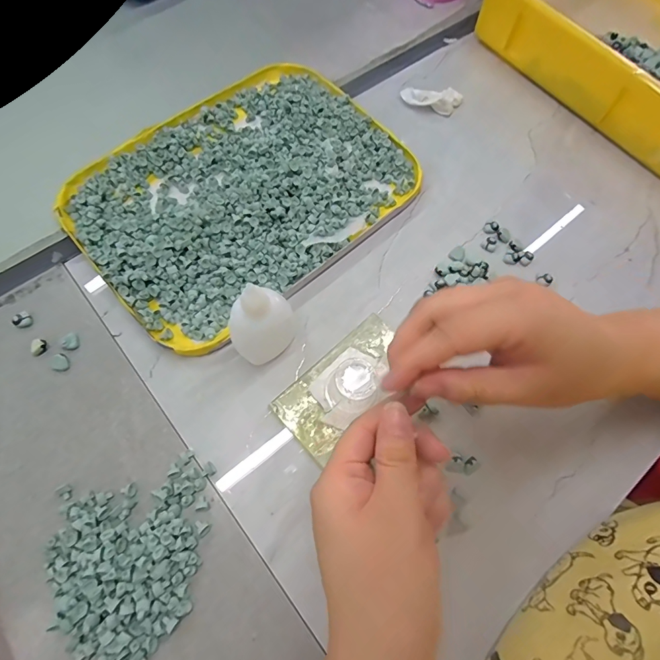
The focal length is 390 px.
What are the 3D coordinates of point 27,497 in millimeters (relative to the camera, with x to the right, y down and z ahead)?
(-193, 107, 252)

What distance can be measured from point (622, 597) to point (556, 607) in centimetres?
3.3

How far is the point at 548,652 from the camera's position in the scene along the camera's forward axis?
20.6 centimetres

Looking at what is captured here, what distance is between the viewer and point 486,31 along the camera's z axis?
1.377 feet

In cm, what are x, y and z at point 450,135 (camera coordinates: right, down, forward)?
(11.9, -19.1, 38.7)

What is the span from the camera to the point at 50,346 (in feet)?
0.95

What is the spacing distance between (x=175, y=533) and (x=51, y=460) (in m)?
0.10

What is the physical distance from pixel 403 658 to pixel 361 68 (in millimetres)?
491

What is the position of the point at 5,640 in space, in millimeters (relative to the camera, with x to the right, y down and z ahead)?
(-189, 180, 229)

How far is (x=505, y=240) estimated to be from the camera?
33.6 cm

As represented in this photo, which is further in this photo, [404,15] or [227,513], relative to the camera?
[404,15]

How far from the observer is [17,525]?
9.62 inches

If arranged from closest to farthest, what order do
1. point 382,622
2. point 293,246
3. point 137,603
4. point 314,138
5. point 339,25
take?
point 382,622, point 137,603, point 293,246, point 314,138, point 339,25

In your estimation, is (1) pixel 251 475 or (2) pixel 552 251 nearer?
(1) pixel 251 475

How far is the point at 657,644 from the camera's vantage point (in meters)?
0.19

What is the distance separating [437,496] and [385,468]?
0.130 ft

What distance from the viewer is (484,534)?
0.28m

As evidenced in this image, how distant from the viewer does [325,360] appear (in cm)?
29.2

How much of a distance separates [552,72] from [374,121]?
185 millimetres

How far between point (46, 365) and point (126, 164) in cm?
18.2

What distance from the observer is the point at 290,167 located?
334mm

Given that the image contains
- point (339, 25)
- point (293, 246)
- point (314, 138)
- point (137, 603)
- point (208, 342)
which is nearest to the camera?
point (137, 603)

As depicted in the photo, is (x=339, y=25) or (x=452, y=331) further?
(x=339, y=25)
